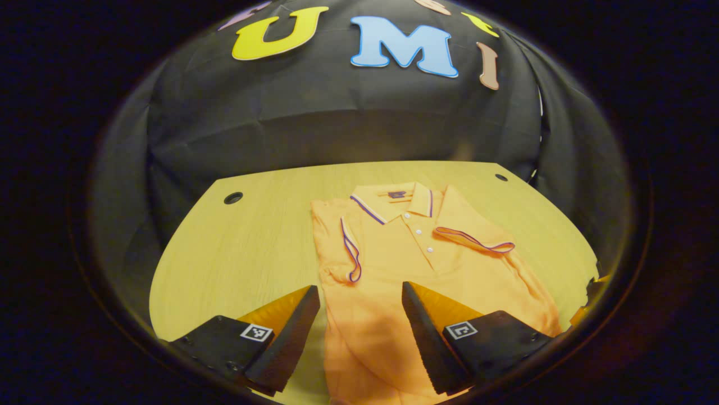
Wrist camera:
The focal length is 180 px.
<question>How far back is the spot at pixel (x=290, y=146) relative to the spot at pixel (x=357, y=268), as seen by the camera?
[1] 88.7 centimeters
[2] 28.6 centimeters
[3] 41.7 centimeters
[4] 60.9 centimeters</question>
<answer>2</answer>
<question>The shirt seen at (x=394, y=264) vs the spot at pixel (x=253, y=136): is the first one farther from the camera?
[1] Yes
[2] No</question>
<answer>2</answer>
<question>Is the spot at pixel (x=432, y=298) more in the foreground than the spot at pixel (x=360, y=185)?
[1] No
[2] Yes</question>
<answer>2</answer>
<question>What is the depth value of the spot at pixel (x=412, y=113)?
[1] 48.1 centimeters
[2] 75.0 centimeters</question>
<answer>1</answer>
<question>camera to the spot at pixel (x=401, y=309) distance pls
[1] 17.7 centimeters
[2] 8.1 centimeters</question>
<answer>1</answer>
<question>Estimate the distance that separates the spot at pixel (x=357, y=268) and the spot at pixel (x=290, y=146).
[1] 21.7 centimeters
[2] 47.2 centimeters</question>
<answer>2</answer>
